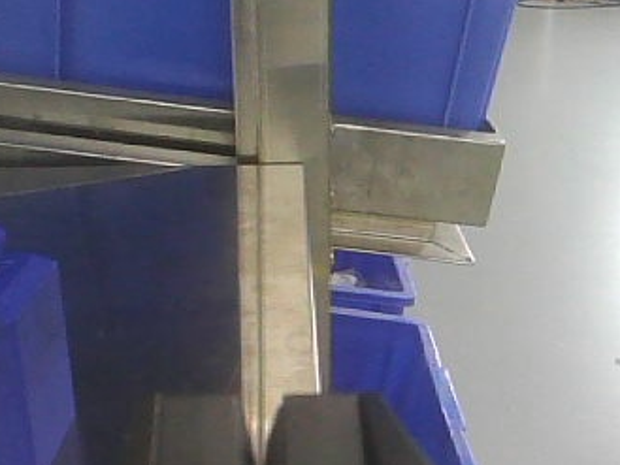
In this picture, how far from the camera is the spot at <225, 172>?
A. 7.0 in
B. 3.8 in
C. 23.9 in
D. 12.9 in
C
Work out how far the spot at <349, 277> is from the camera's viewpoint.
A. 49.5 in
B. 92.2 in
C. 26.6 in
A
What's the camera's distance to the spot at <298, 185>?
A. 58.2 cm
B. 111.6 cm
A
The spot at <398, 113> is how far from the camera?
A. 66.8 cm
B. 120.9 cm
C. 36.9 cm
A
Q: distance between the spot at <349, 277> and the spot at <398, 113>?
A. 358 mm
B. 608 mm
B
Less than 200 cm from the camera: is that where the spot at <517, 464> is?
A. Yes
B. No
A
